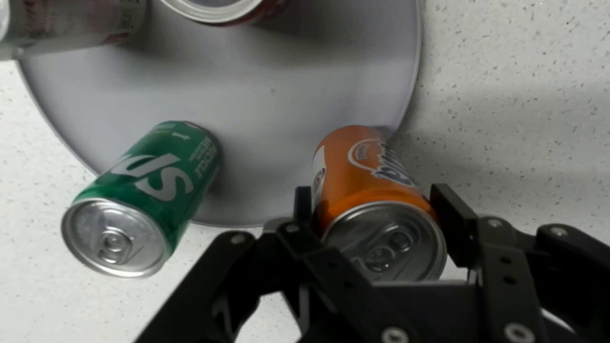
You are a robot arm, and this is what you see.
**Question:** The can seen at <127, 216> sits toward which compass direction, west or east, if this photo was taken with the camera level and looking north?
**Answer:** West.

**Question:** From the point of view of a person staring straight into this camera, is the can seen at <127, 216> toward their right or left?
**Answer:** Right.

